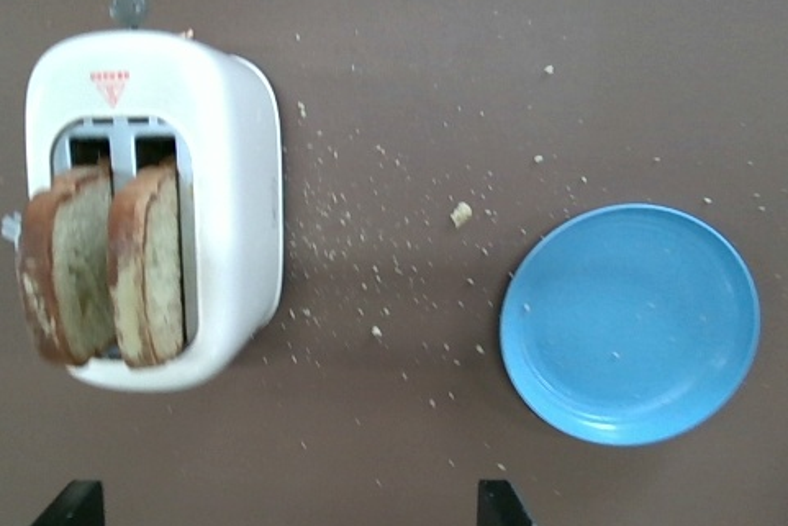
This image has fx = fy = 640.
Sideways, where's the blue plate near column 631, row 328 compared to the fingertips? -> right 25 cm
Sideways, where's the brown slice near column 63, row 240 compared to the fingertips? -> left 13 cm
How far forward is the brown slice near column 63, row 240, measured from the fingertips along where the gripper points? -> 17 cm
In the gripper's frame of reference, is the brown slice near column 63, row 240 up or down from the jaws' axis, and how much? -> up 6 cm
